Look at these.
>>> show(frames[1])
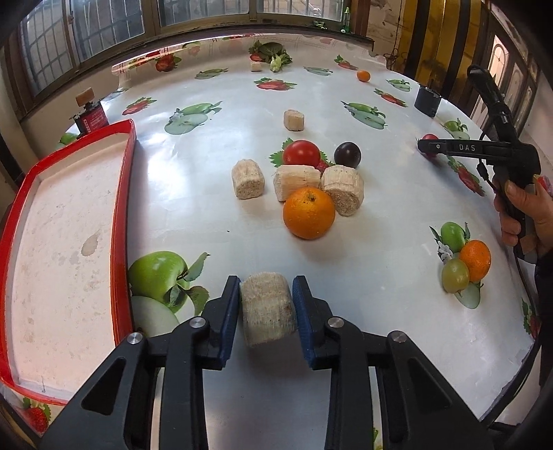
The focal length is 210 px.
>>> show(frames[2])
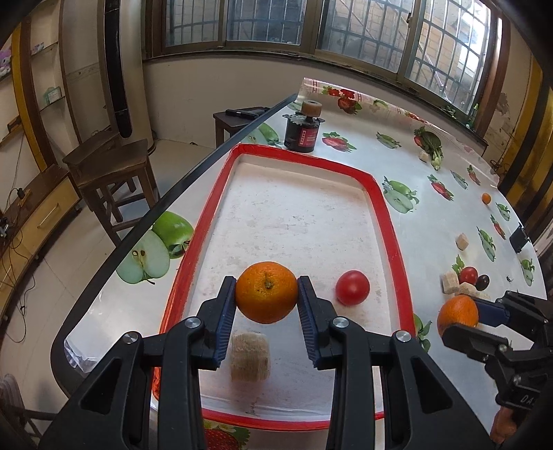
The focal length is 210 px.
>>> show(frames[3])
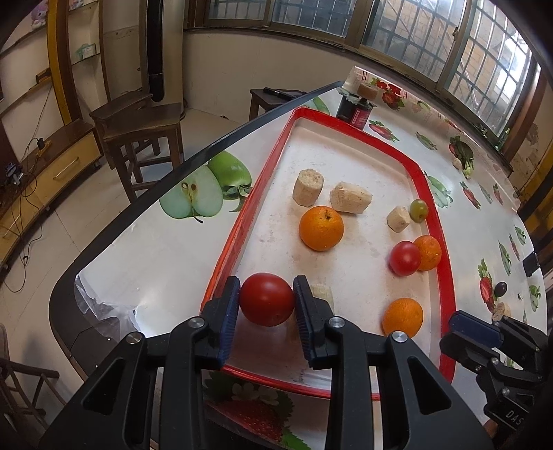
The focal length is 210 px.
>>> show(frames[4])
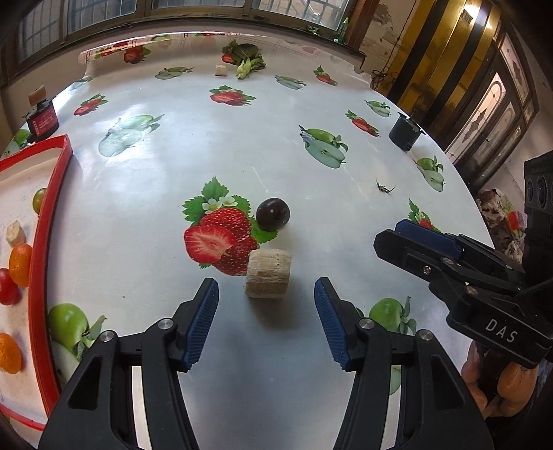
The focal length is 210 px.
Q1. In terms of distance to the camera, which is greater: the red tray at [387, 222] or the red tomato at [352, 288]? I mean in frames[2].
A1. the red tray

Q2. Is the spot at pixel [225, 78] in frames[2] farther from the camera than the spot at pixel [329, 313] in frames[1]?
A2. yes

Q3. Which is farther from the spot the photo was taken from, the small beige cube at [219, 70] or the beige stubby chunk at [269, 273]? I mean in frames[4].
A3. the small beige cube

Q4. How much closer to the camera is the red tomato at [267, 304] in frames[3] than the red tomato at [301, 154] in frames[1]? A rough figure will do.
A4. 65 mm

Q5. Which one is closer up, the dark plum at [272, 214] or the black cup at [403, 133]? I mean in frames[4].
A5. the dark plum

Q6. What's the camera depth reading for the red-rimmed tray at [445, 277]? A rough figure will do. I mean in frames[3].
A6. 154 mm

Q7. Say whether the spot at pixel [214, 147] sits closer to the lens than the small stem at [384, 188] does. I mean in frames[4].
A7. yes

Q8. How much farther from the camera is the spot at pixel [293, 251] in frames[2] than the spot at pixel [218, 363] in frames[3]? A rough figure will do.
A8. 151 mm

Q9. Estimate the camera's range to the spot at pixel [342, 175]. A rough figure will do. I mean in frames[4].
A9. 249 mm

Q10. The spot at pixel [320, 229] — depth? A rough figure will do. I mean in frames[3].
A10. 153 mm

